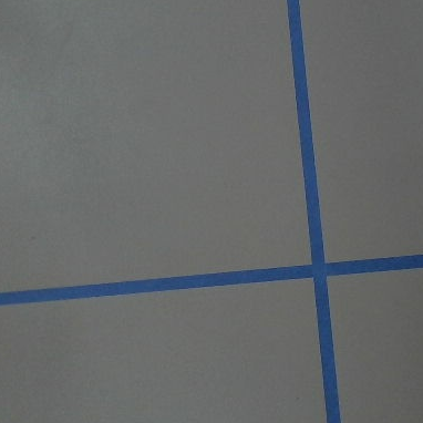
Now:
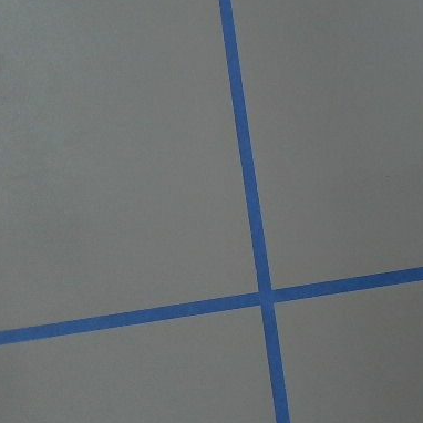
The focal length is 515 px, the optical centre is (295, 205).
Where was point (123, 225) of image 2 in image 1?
[183, 192]
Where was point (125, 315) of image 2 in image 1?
[182, 279]
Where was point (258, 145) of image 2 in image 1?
[318, 119]
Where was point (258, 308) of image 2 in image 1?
[311, 280]
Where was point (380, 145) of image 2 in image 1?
out of view
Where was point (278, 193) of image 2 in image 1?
[336, 168]
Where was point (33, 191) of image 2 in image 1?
[98, 154]
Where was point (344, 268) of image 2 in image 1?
[399, 246]
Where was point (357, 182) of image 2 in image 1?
[416, 160]
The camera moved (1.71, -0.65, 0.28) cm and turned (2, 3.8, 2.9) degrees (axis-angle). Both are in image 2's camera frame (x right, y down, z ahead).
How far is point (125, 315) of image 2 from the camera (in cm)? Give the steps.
In image 1: (182, 279)
Lens distortion: small
Without the rotation = (182, 279) rotated by (-2, -3.8, -2.9) degrees = (149, 305)
Shift in x = 149 - 125 = 24 px
Pixels from centre = 149 - 295 = -146 px
Depth = (focal length * move right - pixels from centre * move ahead) / shift = (515 * 1.71 - (-146) * 0.28) / 24 = (880.65 - (-40.88)) / 24 = 921.53 / 24 = 38.4 cm
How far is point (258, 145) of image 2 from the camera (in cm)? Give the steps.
In image 1: (318, 119)
Lens distortion: small
Without the rotation = (318, 119) rotated by (-2, -3.8, -2.9) degrees = (280, 137)
Shift in x = 280 - 258 = 22 px
Pixels from centre = 280 - 295 = -15 px
Depth = (focal length * move right - pixels from centre * move ahead) / shift = (515 * 1.71 - (-15) * 0.28) / 22 = (880.65 - (-4.2)) / 22 = 884.85 / 22 = 40.2 cm
